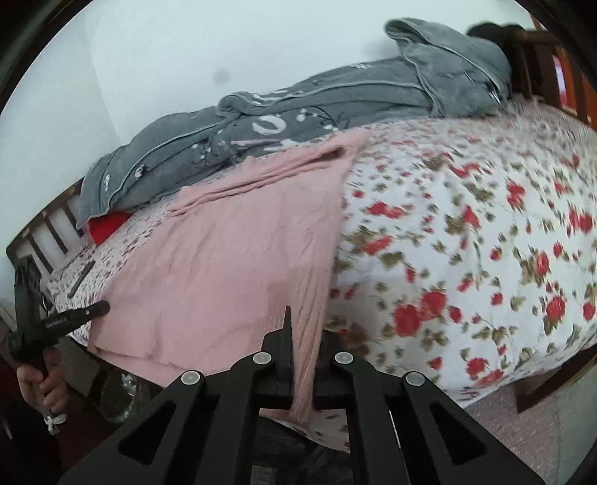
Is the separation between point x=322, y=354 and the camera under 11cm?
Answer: Yes
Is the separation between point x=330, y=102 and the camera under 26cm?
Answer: No
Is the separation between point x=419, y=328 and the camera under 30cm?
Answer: Yes
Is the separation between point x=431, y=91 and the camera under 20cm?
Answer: No
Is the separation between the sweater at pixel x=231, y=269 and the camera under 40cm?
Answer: Yes
